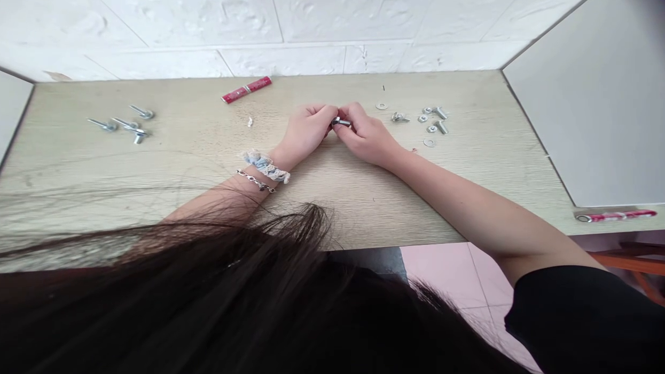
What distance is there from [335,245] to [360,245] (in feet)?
0.112

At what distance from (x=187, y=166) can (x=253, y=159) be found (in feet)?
0.484

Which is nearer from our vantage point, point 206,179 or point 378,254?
point 206,179

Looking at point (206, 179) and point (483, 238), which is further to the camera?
point (206, 179)

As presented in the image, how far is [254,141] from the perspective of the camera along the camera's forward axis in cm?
27.3

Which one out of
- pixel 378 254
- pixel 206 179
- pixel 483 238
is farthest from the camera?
pixel 378 254

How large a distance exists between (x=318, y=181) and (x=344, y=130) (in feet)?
0.324

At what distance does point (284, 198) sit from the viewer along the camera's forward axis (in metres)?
0.246

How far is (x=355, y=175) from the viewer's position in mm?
261

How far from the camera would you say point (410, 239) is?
0.236 metres

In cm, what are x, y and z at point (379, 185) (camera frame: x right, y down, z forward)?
(7.1, -0.3, 25.9)

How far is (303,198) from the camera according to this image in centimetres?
24.7

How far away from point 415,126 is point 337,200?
21.4 cm

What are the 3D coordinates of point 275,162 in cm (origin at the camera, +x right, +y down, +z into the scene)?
(-7.0, -3.9, 20.6)

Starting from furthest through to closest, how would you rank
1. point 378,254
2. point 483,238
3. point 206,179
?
point 378,254 > point 206,179 > point 483,238

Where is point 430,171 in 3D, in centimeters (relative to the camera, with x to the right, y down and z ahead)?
(12.2, -2.6, 21.5)

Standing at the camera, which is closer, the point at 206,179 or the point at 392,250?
the point at 206,179

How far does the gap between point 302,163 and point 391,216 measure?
16.9cm

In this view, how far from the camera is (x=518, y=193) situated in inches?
10.55

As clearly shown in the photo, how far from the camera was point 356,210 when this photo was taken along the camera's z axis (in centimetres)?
24.4

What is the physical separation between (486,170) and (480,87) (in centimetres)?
22.0

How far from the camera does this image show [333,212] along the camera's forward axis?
0.790 ft

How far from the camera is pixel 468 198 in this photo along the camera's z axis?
0.657 feet
